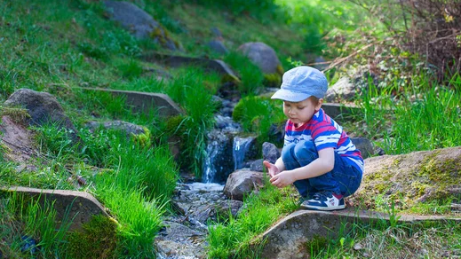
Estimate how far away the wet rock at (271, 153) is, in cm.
689.5
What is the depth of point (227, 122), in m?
8.359
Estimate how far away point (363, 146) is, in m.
6.551
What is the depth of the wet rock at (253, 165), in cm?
694.9
